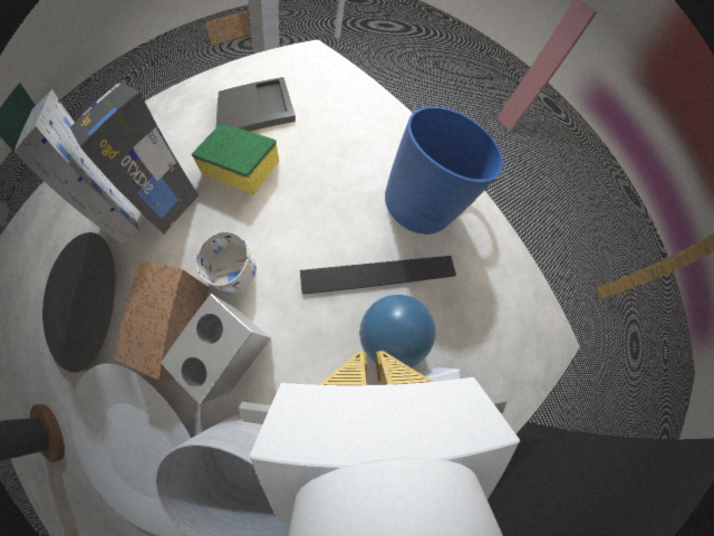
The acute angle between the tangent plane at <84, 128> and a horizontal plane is 0 deg.
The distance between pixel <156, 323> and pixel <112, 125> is 16.8 cm.
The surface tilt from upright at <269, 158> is 2 deg.
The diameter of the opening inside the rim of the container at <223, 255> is 5.2 cm.
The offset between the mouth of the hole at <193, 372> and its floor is 3.6 cm.
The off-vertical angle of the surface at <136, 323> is 90 deg.
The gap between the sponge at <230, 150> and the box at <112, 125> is 2.4 cm.
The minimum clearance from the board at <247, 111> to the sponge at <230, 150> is 1.5 cm.
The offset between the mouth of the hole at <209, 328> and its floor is 3.3 cm.
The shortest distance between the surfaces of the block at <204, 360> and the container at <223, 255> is 1.7 cm.
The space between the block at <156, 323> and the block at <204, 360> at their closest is 0.6 cm.
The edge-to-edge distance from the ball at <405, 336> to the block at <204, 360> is 8.1 cm.
